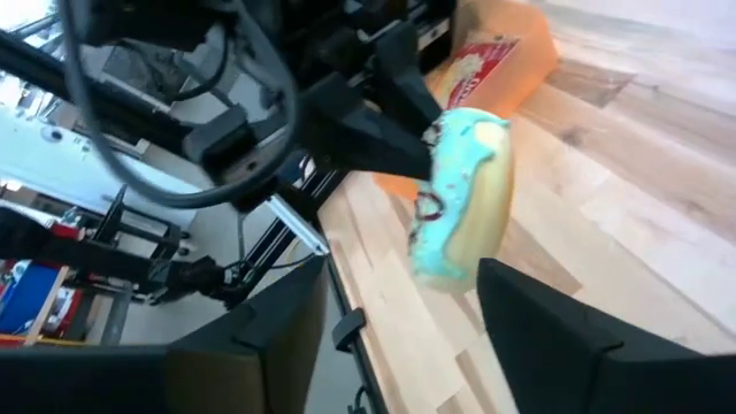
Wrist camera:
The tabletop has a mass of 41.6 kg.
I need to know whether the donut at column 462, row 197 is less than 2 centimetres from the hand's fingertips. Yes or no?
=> No.
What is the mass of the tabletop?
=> The tabletop has a mass of 41.6 kg.
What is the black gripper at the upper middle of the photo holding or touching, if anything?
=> A donut with light blue icing
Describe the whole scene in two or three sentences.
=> A black robot arm holds a donut with light blue icing above a light wooden table, while the dark jaws of another gripper show at the bottom of the view. An orange container with a red and pale item in it sits on the table behind. To the left, past the table edge, there is a grey floor with dark frames and assorted equipment.
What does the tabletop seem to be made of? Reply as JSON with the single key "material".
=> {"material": "wood"}
